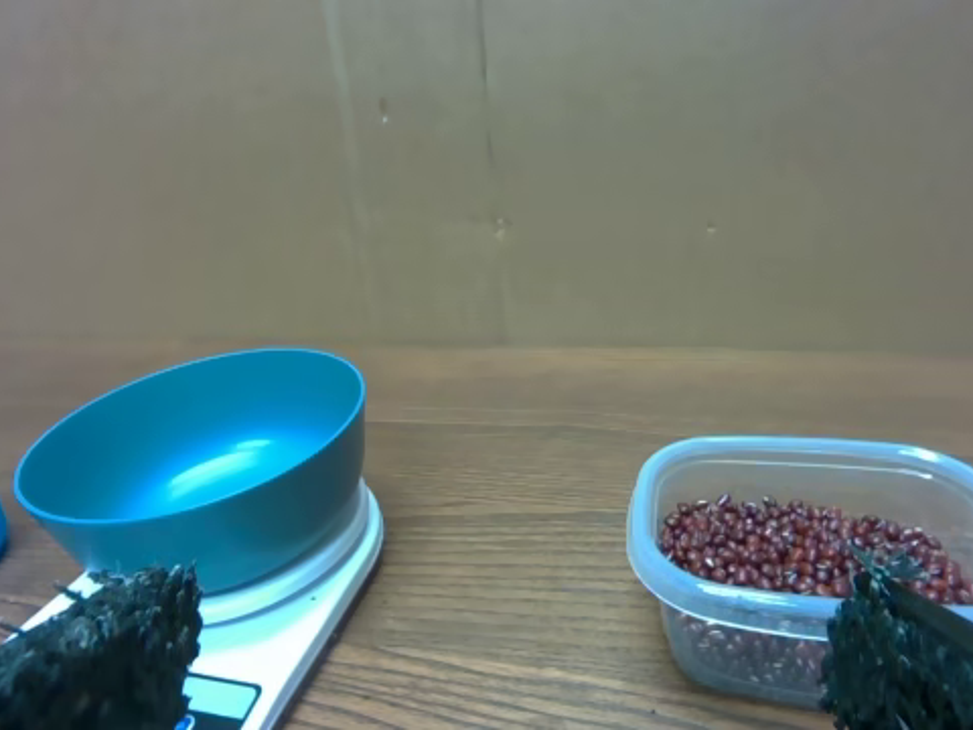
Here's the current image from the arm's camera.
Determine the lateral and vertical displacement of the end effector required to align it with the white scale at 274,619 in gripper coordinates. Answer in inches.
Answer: left by 5in, down by 7in
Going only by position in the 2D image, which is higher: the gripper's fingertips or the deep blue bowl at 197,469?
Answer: the deep blue bowl at 197,469
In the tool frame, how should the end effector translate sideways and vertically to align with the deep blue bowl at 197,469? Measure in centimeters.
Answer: left by 20cm, down by 16cm
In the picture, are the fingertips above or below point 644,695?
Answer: above
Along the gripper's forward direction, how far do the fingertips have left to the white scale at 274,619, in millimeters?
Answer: 163mm
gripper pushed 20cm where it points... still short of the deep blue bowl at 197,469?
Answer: yes
